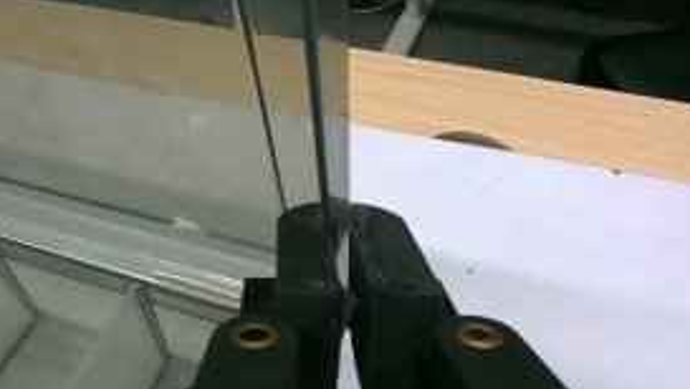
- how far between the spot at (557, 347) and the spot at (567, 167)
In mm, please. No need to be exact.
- 83 millimetres
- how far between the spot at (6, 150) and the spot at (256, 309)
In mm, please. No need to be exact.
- 120 millimetres
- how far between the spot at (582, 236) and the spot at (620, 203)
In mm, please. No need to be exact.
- 25 millimetres
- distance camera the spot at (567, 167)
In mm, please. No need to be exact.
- 229 millimetres
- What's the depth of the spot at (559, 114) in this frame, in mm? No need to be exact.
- 296 millimetres
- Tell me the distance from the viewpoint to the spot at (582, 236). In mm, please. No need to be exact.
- 206 millimetres
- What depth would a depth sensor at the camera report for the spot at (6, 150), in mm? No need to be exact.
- 157 millimetres
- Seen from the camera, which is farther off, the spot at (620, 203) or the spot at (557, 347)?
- The spot at (620, 203)
